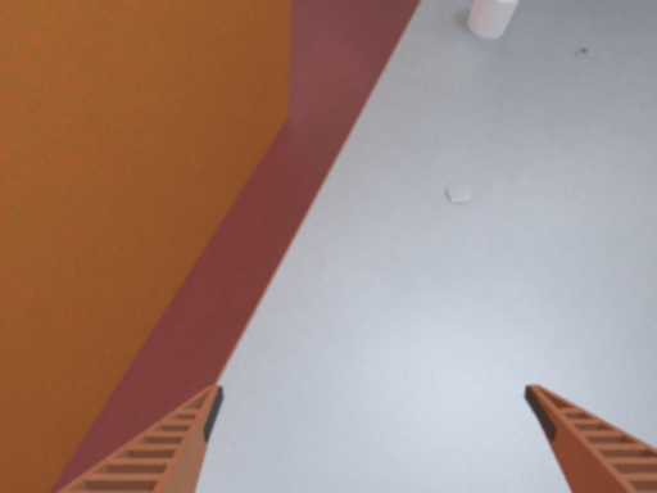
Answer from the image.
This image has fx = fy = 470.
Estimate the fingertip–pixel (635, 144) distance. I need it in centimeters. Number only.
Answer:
43.9
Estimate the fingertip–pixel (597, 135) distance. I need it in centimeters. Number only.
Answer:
42.1
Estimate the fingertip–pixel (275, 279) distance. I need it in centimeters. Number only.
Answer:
22.5
